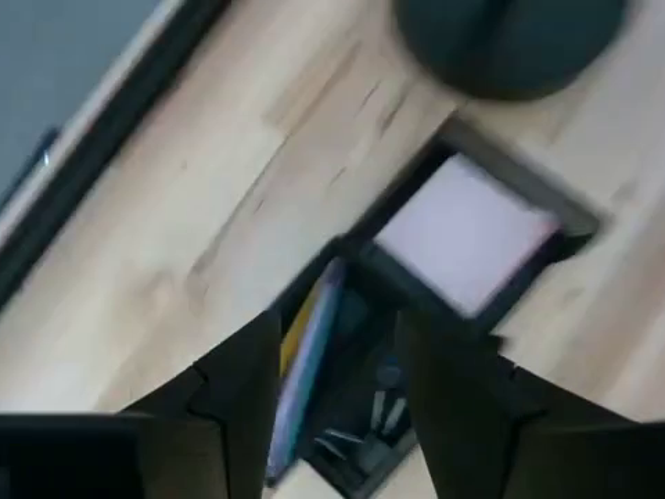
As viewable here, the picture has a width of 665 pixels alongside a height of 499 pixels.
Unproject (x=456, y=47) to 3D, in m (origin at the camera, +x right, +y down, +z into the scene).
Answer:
(0.077, -0.126, 0.286)

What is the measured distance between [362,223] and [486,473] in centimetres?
23.6

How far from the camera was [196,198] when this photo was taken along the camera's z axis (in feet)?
1.000

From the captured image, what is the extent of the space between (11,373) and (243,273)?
0.175 m

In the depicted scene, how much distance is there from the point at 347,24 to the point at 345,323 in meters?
0.209

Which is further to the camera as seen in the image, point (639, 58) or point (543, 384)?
point (639, 58)

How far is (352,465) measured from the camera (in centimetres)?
25.8

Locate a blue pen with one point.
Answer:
[309,345]

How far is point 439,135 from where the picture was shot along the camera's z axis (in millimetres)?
302

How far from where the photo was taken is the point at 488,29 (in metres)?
0.287

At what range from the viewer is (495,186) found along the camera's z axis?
0.967 ft

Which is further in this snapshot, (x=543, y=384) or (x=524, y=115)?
(x=524, y=115)

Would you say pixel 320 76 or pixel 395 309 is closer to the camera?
pixel 395 309

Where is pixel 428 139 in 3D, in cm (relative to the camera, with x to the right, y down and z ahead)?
(6.4, -7.4, 30.7)

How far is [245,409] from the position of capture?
0.221 ft

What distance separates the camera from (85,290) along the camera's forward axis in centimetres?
29.8

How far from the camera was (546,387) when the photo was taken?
6.9cm

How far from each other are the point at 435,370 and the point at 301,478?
234 millimetres
